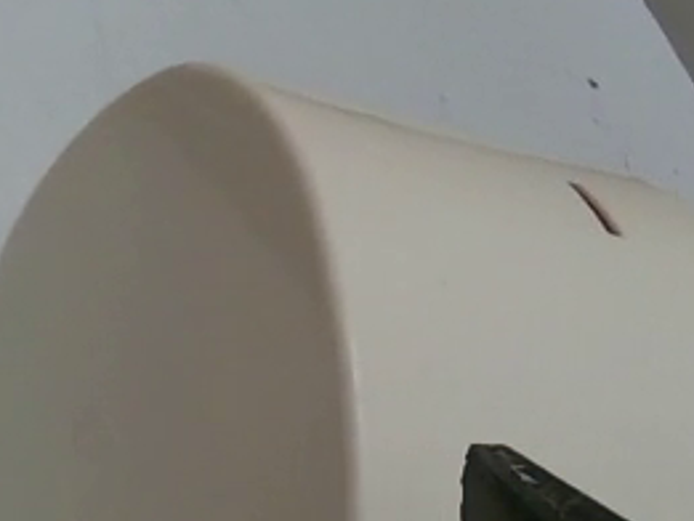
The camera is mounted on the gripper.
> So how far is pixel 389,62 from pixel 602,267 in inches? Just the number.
16.6
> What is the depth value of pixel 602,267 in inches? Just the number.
10.8
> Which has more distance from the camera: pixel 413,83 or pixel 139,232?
pixel 413,83
